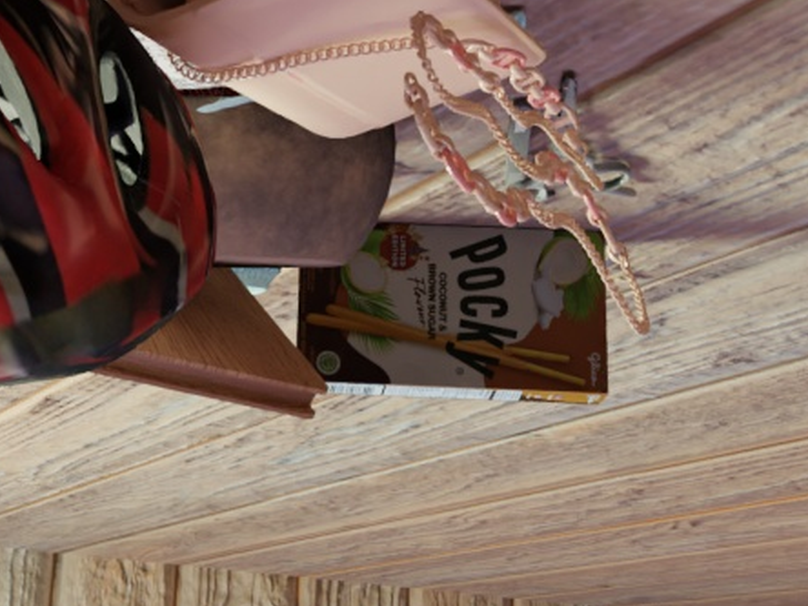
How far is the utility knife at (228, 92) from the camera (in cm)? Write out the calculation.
Opposite edges: (169, 77), (527, 26)
Actual size across the view ≈ 15.9 cm
Apparent size = sqrt((527 - 169)^2 + (77 - 26)^2) = 362 px
Focal length ≈ 1670 px
Depth = focal length * actual size / apparent size = 1670 * 15.9 / 362 = 73.4 cm
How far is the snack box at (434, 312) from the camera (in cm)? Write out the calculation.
Opposite edges: (298, 304), (607, 318)
Actual size across the view ≈ 18.9 cm
Apparent size = sqrt((607 - 298)^2 + (318 - 304)^2) = 309 px
Depth = focal length * actual size / apparent size = 1670 * 18.9 / 309 = 102.1 cm
